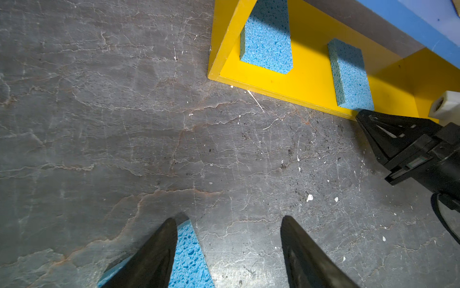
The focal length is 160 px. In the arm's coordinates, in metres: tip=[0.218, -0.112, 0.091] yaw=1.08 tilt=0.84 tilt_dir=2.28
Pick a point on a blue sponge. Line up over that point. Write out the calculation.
Blue sponge: at (353, 96)
Spot straight below the gripper: (200, 212)
Gap right in the image: about 0.242 m
Gap up in the image: about 0.159 m
Image right, in the arm's axes = (cos(yaw), sin(yaw)) = (cos(1.08), sin(1.08)) = (0.471, 0.882)
Image up, in the arm's axes = (-sin(yaw), cos(yaw)) = (-0.882, 0.471)
Move = gap right * image right + gap up * image up = 0.242 * (0.471, 0.882) + 0.159 * (-0.882, 0.471) = (-0.026, 0.288) m
Goal = tip + move = (0.218, -0.112) + (-0.026, 0.288) = (0.192, 0.176) m
Distance to move = sqrt((-0.026)^2 + 0.288^2) = 0.289 m
Lined up before the move (within 0.02 m)? 0.289 >= 0.02, so no
